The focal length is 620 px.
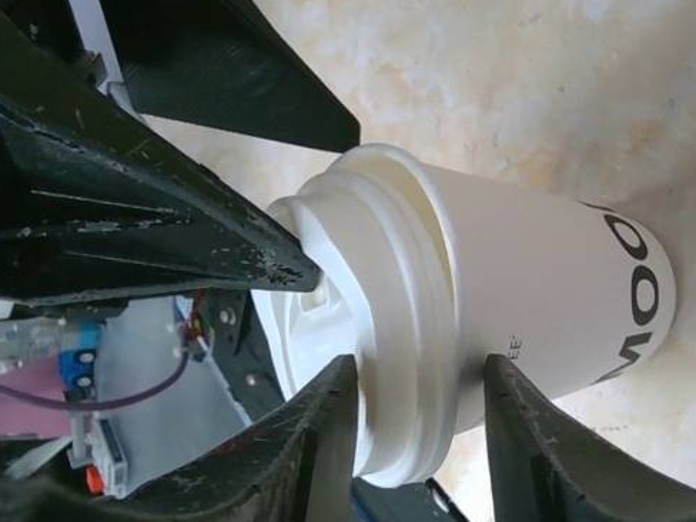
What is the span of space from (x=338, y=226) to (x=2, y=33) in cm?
7.3

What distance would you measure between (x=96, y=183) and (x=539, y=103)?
17.7 centimetres

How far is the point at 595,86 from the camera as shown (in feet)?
0.746

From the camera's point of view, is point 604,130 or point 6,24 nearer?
point 6,24

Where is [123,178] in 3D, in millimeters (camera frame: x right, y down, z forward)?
(-48, -18, 144)

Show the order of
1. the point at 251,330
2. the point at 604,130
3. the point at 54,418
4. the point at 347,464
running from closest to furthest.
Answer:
the point at 347,464 → the point at 604,130 → the point at 251,330 → the point at 54,418

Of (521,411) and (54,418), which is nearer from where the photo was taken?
(521,411)

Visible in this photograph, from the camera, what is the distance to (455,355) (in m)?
0.139

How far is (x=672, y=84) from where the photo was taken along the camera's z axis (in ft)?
0.660

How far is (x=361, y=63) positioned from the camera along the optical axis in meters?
0.352

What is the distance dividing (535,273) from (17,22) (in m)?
0.142

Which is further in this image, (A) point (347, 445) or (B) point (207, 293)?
(B) point (207, 293)

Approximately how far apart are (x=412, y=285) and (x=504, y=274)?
0.024 metres

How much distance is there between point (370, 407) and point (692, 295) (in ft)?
0.426

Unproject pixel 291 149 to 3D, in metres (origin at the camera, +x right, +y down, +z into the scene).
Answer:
(-0.036, -0.075, 0.426)

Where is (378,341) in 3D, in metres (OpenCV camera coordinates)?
(0.007, 0.018, 0.138)

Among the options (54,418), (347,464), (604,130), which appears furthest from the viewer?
(54,418)

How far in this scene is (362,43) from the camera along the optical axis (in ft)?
1.144

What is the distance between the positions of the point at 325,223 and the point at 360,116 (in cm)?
22.0

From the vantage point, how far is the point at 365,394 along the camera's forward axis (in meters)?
0.144

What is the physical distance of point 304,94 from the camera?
19.3 cm

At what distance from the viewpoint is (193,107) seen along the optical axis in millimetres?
207

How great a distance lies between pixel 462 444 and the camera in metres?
0.307
